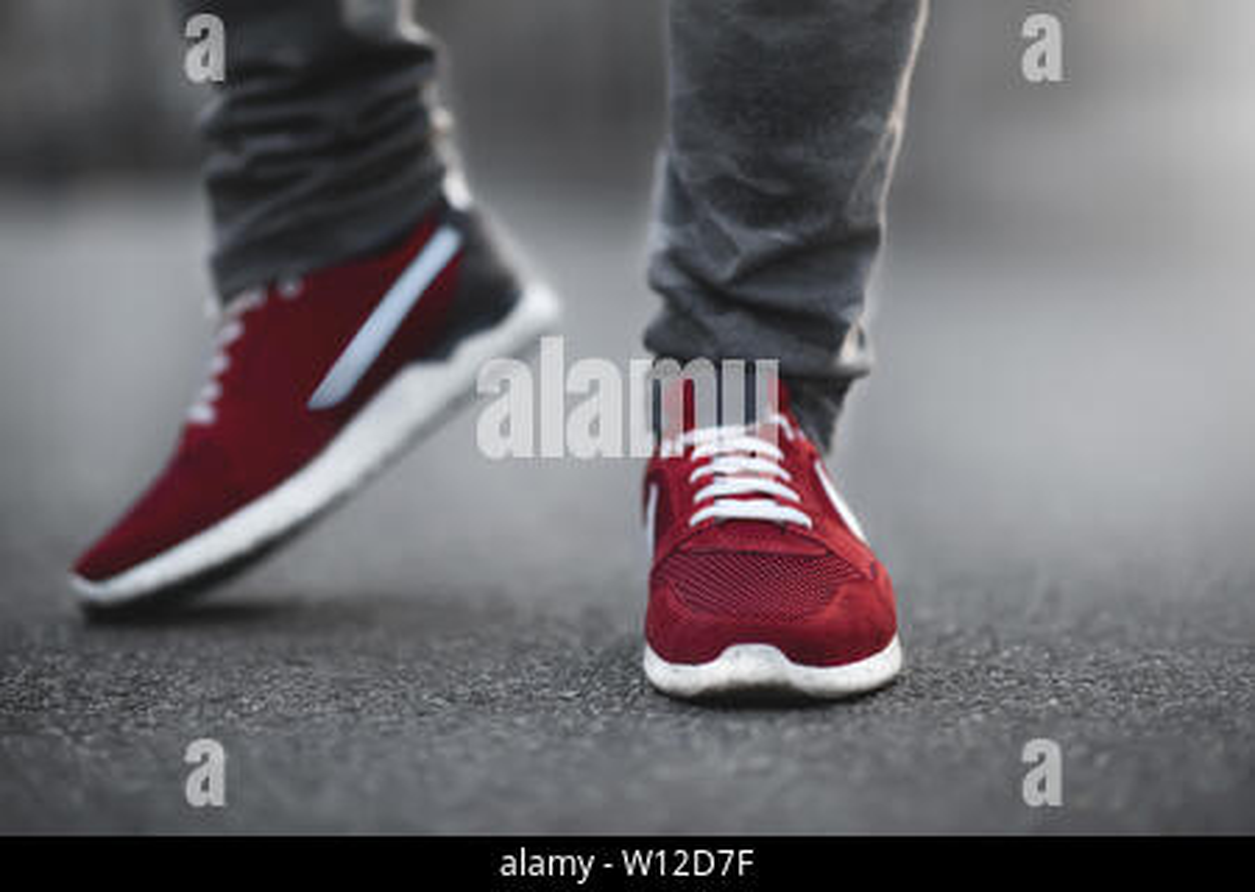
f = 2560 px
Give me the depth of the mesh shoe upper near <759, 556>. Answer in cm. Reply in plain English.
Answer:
It's 100.3 centimeters away.
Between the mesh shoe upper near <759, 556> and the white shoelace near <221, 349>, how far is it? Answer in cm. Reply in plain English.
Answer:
I get 30.8 centimeters.
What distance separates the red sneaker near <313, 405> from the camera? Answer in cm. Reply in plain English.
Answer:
The red sneaker near <313, 405> sits about 116.6 centimeters away.
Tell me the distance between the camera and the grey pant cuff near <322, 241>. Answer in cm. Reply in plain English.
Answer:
Close to 118.4 centimeters.
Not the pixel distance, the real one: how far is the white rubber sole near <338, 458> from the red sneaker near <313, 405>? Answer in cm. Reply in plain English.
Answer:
I'd say 2.7 centimeters.
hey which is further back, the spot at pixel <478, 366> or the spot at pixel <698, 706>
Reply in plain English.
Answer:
the spot at pixel <478, 366>
